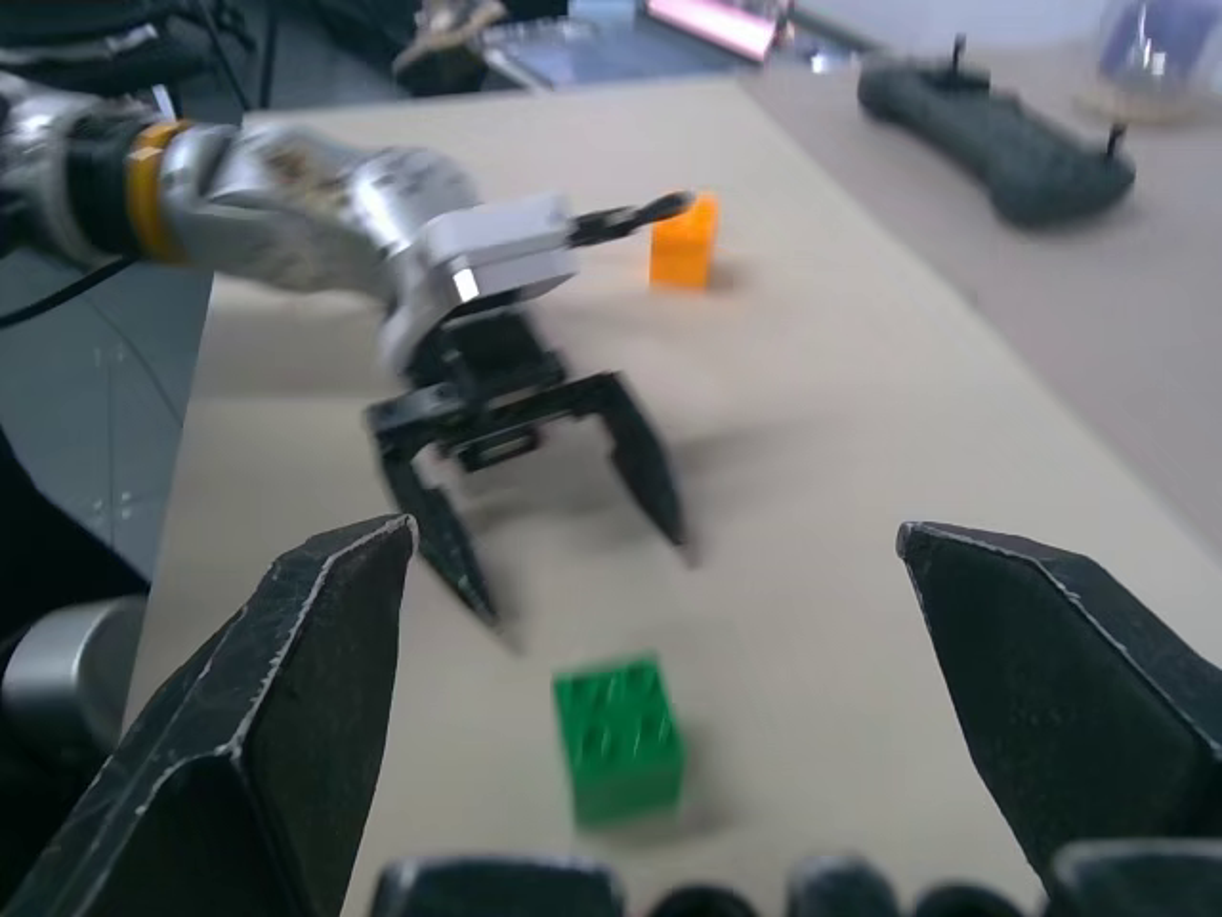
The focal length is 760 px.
- The green cube near column 621, row 736, length end to end, in cm?
- 4.1 cm
- What depth would a depth sensor at the camera report for the yellow-orange cube near column 680, row 256, in cm?
- 38.8 cm
- Does the green cube near column 621, row 736 stretch wider than 7 cm?
- no
- Depth of the green cube near column 621, row 736 from the viewer, in cm?
- 19.3 cm
